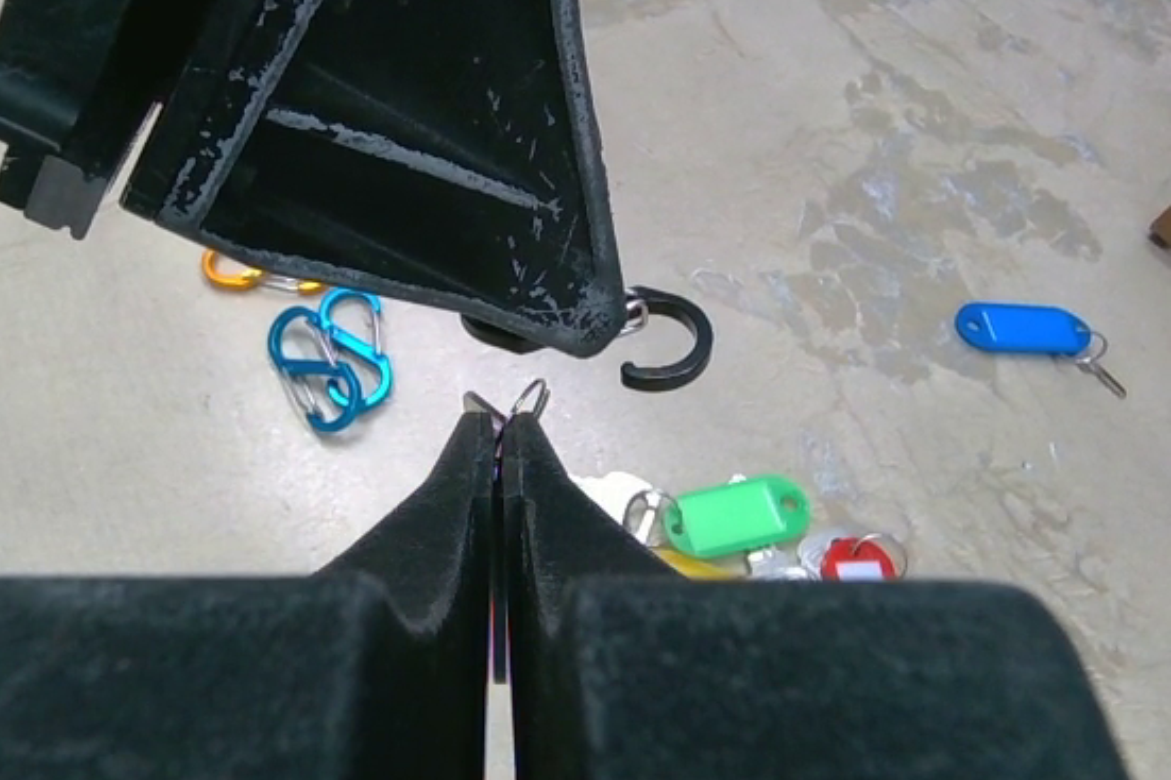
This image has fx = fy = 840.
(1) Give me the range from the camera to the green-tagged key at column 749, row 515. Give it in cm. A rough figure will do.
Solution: around 27cm
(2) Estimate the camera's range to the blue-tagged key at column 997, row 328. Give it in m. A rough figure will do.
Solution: around 0.31m
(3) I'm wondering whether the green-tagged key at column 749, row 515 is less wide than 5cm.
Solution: yes
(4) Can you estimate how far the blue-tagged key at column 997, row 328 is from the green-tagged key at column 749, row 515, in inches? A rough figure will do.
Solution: around 5in
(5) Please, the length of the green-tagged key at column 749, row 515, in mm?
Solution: around 48mm
